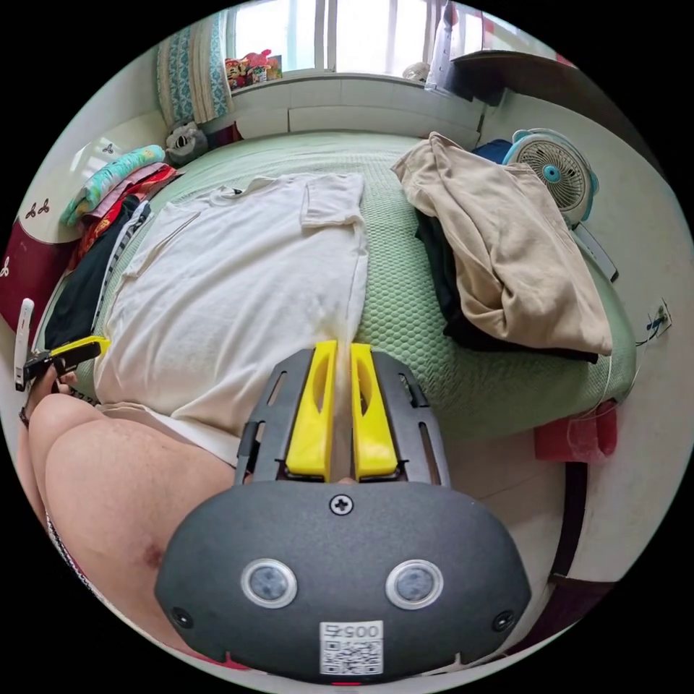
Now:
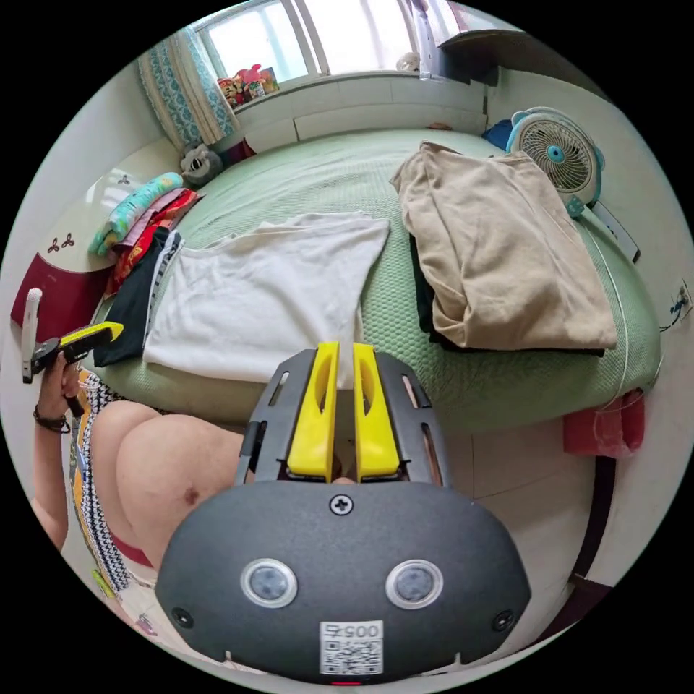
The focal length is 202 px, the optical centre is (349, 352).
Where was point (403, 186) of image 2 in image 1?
[408, 172]
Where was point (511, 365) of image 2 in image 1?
[520, 367]
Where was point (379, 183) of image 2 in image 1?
[373, 174]
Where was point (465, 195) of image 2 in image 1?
[481, 187]
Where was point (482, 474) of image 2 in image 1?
[457, 482]
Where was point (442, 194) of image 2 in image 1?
[455, 183]
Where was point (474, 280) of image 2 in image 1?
[506, 266]
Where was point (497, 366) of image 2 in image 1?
[508, 367]
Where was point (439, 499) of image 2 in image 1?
on the gripper
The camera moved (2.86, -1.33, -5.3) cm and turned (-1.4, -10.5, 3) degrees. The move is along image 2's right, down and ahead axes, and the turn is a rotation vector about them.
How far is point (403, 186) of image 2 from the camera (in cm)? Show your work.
In image 1: (408, 172)
Lens distortion: too large to triangulate
Depth by eye ≈ 25.2 cm
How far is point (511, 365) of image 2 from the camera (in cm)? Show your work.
In image 1: (520, 367)
Lens distortion: too large to triangulate
Depth by eye ≈ 19.3 cm
